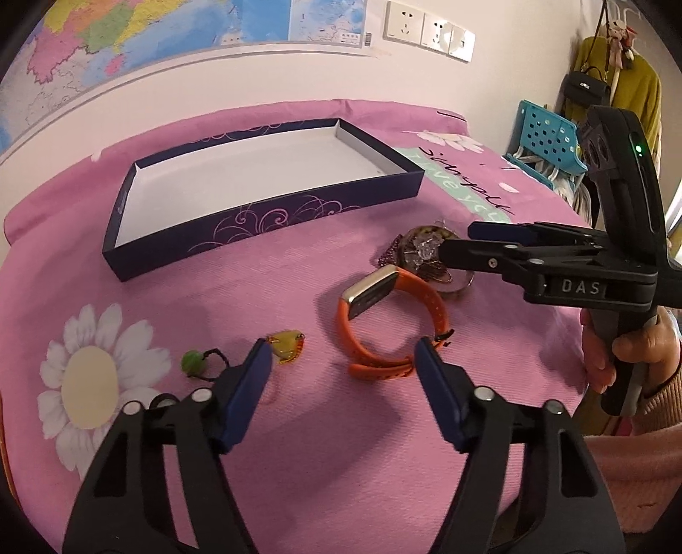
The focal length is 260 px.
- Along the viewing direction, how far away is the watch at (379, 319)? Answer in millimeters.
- Its depth is about 161 mm.
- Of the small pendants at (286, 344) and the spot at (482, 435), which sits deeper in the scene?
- I'd go with the small pendants at (286, 344).
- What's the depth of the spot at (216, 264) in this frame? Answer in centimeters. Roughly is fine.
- I'd say 18 cm.
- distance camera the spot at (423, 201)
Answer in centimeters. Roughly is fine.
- It's about 26 cm away.
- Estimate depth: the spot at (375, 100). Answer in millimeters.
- 432 mm from the camera.
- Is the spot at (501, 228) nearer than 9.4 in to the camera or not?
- yes
